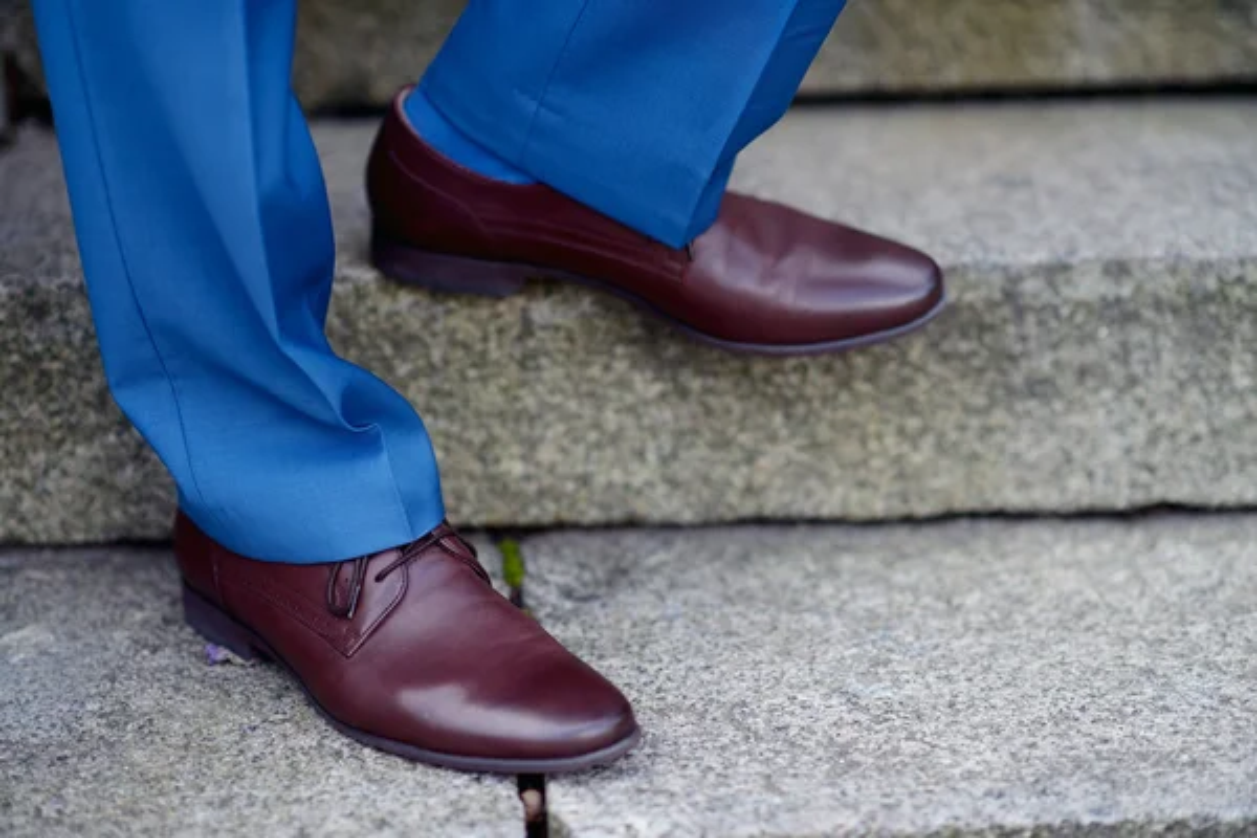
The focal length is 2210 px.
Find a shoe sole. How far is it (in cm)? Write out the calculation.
Position in the image: (518, 275)
Edges: (371, 258), (929, 321)
Size in the image = sqrt((929 - 371)**2 + (321 - 258)**2) = 562 px
Physical size ~ 28.7 cm
Distance = focal length * physical size / size in the image = 2210 * 28.7 / 562 = 112.9 cm
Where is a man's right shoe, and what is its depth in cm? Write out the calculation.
Position in the image: (681, 288)
Edges: (371, 204), (941, 309)
Size in the image = sqrt((941 - 371)**2 + (309 - 204)**2) = 580 px
Physical size ~ 29.0 cm
Distance = focal length * physical size / size in the image = 2210 * 29.0 / 580 = 110.5 cm
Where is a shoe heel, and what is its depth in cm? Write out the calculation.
Position in the image: (445, 269)
Edges: (371, 254), (522, 285)
Size in the image = sqrt((522 - 371)**2 + (285 - 254)**2) = 154 px
Physical size ~ 7.9 cm
Distance = focal length * physical size / size in the image = 2210 * 7.9 / 154 = 113.4 cm
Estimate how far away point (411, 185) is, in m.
1.107
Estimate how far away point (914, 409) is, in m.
1.176
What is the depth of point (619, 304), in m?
1.149
